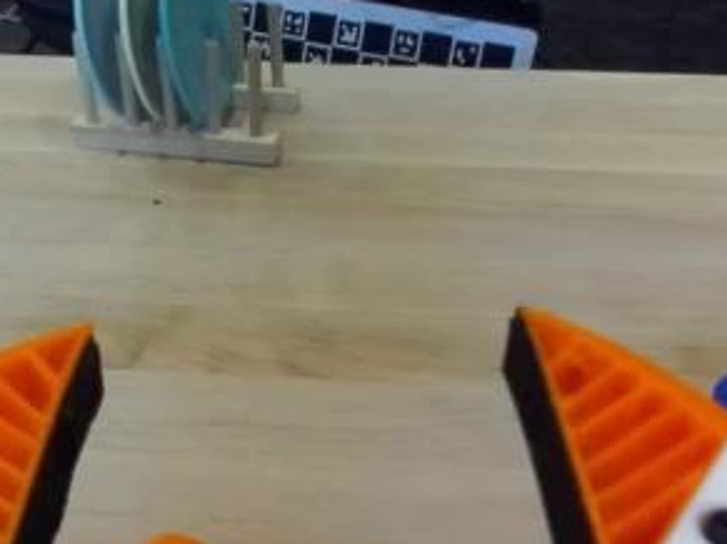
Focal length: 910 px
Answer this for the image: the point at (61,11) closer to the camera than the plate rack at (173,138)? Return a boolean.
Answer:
False
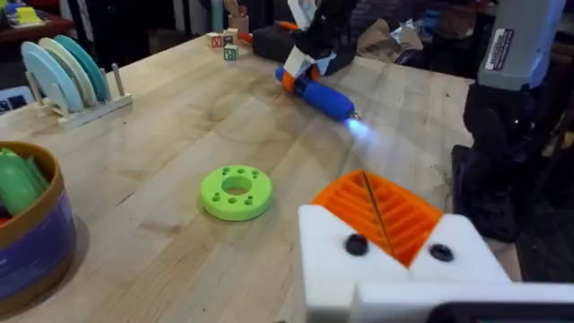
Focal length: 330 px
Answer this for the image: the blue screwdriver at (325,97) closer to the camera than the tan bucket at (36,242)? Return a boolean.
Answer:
False
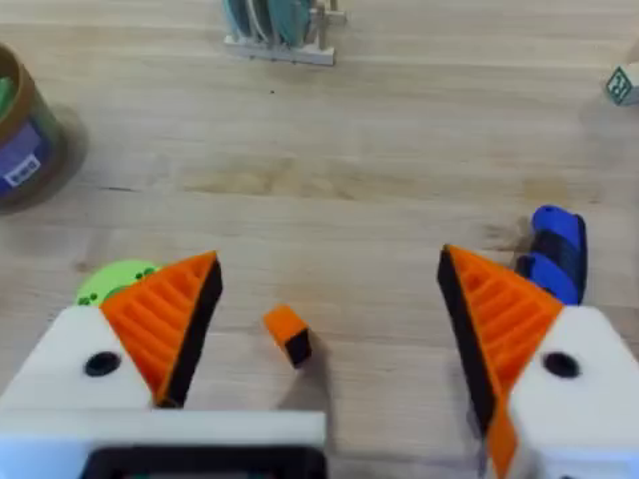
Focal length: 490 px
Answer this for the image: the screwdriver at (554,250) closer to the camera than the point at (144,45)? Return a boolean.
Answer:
True
